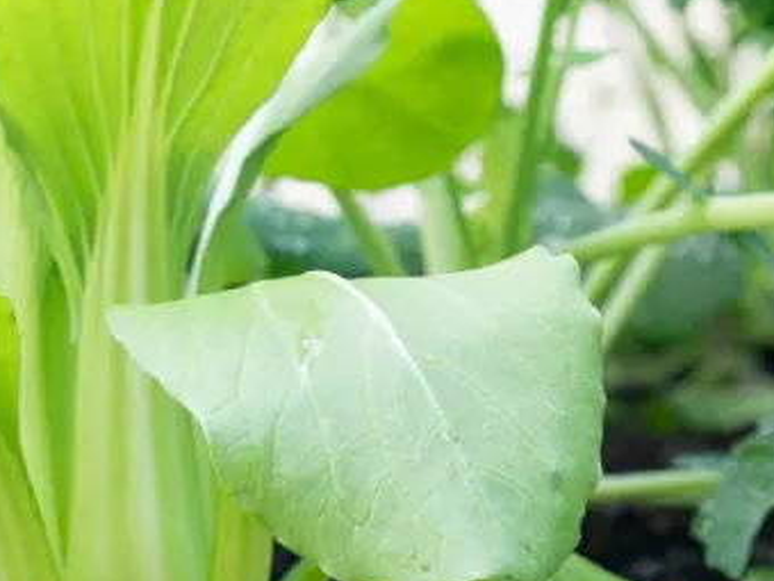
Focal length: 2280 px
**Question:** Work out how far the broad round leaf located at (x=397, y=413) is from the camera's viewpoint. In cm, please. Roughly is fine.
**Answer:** 40 cm

